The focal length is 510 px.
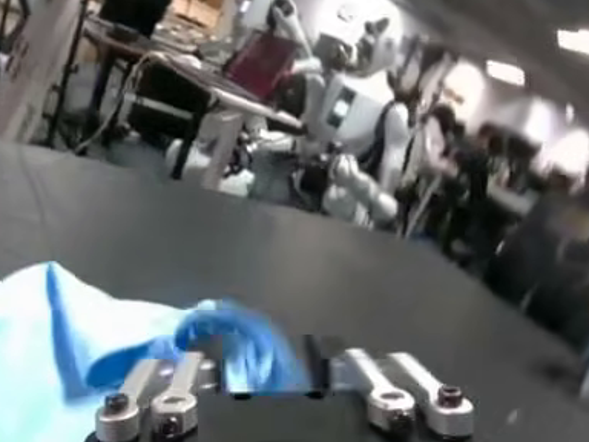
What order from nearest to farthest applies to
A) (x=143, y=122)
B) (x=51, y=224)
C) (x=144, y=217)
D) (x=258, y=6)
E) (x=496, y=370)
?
(x=51, y=224) < (x=144, y=217) < (x=496, y=370) < (x=258, y=6) < (x=143, y=122)

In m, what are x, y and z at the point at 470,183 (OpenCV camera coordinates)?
(1.071, -0.230, 3.206)

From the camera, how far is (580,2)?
5.117m

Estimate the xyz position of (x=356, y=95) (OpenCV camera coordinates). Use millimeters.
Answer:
(238, -488, 2004)

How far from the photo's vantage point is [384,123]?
6.465 ft

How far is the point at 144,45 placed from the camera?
2227mm

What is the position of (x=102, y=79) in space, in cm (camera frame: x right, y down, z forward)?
(-81.3, -59.8, 205.7)

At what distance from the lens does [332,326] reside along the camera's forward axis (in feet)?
1.452

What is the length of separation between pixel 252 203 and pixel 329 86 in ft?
5.135

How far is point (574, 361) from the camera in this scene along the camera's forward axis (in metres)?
0.658

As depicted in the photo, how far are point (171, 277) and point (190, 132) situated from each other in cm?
215.3

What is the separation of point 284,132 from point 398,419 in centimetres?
215.7

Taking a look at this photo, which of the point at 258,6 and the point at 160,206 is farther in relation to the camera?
the point at 258,6

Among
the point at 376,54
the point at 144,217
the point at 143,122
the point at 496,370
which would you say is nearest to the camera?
the point at 144,217

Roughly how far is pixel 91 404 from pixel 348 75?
6.485ft

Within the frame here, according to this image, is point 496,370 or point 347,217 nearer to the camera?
point 496,370

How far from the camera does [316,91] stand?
2.159m

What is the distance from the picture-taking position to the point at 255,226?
58.2 cm

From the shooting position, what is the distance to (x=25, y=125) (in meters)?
2.211

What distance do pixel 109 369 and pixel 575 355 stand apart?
630 mm

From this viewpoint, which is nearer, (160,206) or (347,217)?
(160,206)

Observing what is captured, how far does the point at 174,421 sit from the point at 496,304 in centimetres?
66.8

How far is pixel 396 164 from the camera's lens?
1976 millimetres
